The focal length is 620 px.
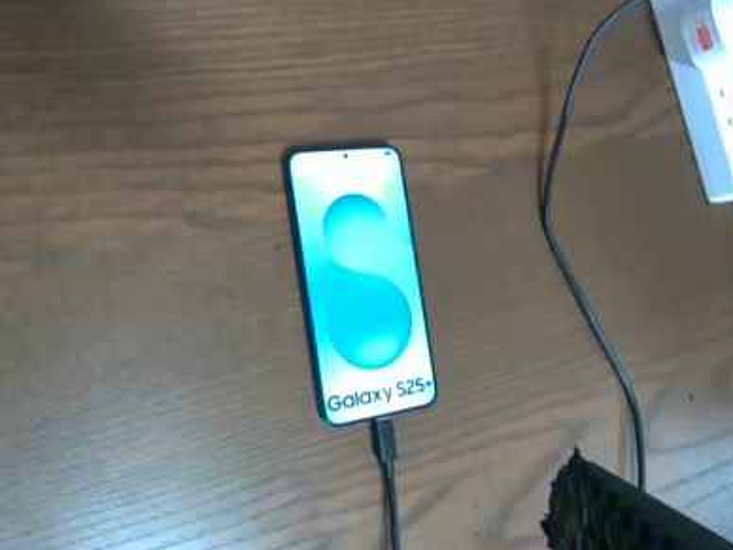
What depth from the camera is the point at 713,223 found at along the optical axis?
0.53 metres

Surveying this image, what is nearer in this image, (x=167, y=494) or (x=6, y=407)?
(x=6, y=407)

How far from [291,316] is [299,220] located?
0.05m

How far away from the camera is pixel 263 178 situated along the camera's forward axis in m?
0.34

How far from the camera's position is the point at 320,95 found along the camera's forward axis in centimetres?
36.8

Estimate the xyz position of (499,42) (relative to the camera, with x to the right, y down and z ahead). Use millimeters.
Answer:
(90, -161, 441)

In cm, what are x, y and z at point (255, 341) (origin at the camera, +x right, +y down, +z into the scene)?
(-6.1, 3.6, 33.3)

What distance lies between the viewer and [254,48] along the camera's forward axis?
350 mm

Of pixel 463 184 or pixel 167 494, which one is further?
pixel 463 184

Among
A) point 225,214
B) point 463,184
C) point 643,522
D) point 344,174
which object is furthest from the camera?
point 463,184

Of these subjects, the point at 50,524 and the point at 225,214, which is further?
the point at 225,214

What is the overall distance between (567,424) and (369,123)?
0.783ft

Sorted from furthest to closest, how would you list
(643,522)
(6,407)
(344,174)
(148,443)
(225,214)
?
1. (344,174)
2. (225,214)
3. (148,443)
4. (6,407)
5. (643,522)

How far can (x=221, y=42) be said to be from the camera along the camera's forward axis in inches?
13.42

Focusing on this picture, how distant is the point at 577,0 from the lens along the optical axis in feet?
1.58

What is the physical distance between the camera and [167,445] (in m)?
0.30

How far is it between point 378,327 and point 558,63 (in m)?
0.25

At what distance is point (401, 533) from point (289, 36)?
300 millimetres

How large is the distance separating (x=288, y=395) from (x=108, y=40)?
215 mm

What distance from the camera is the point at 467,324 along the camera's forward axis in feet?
1.32

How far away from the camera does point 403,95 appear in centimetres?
39.7

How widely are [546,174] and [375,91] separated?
139 millimetres

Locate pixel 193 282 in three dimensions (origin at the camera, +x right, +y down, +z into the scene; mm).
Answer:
(-93, 4, 319)
